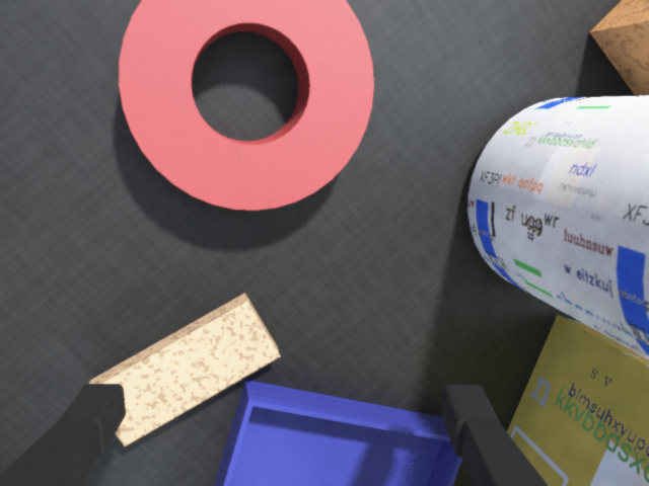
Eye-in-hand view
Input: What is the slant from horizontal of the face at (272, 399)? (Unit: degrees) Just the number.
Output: 89
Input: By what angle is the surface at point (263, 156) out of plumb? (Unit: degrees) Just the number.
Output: 90
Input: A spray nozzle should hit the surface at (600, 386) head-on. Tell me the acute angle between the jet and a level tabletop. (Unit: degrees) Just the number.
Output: 0
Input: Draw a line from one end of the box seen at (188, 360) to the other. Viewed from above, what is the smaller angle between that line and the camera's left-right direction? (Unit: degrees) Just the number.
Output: 28
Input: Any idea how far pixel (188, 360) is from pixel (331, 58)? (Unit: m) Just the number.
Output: 0.099
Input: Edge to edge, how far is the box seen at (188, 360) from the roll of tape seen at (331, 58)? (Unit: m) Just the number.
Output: 0.030
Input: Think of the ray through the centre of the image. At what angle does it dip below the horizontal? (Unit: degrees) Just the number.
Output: 73
